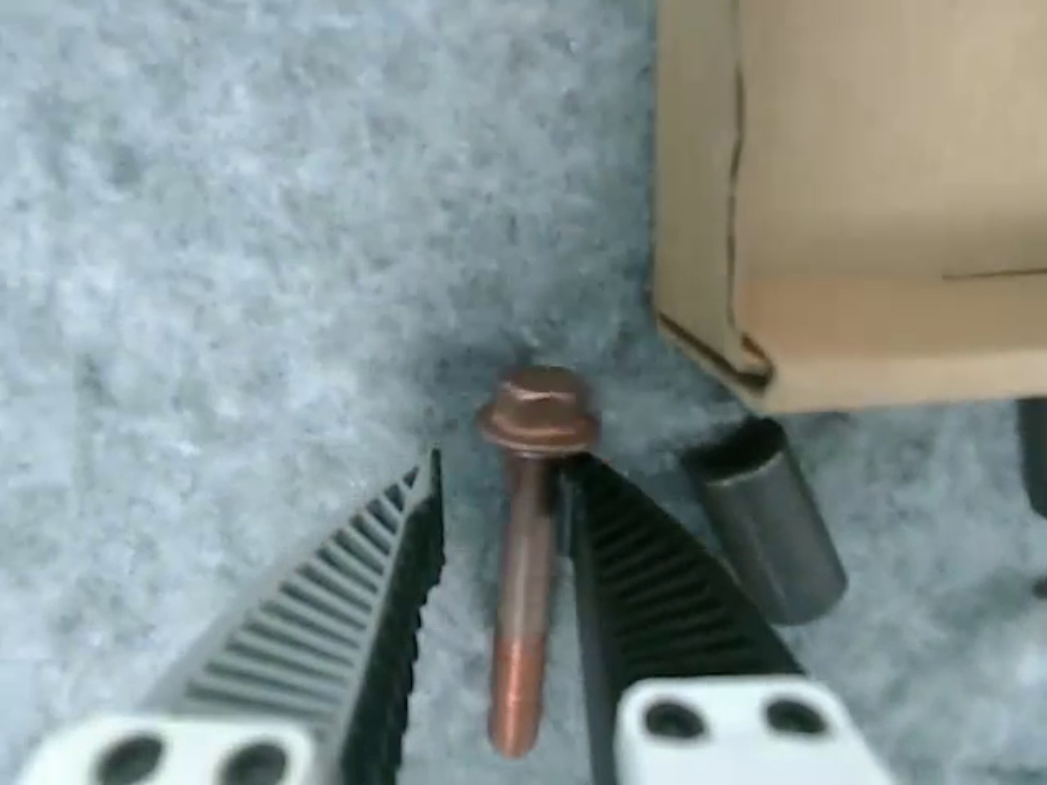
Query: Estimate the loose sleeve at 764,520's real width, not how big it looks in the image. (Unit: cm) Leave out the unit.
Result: 1.7
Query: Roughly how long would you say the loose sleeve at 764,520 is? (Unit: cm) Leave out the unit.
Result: 3.5
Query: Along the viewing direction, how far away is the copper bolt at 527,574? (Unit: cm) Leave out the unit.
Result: 12.6
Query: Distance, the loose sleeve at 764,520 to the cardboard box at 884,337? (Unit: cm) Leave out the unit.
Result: 3.7
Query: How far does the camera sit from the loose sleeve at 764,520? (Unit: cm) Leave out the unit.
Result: 12.3
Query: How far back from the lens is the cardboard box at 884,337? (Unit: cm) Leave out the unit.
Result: 10.2
